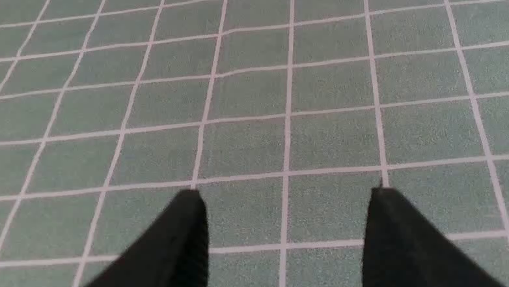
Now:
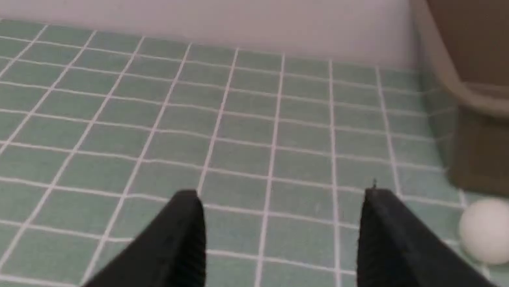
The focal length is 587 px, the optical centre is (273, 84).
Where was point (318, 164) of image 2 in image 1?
out of view
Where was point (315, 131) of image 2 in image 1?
out of view
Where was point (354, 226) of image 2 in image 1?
[467, 2]
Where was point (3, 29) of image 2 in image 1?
out of view
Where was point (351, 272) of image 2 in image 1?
[474, 48]
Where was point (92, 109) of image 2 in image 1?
out of view
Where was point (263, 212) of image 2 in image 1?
[364, 14]
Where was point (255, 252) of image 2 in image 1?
[364, 53]
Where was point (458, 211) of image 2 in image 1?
out of view
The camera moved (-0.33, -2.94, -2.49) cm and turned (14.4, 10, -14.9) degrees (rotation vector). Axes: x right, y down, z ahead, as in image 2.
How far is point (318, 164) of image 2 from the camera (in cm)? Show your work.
Same point in image 1: out of view, so can't triangulate
Depth by eye ≈ 44.5 cm
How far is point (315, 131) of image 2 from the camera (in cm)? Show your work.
Same point in image 1: out of view, so can't triangulate
Depth by eye ≈ 48.4 cm
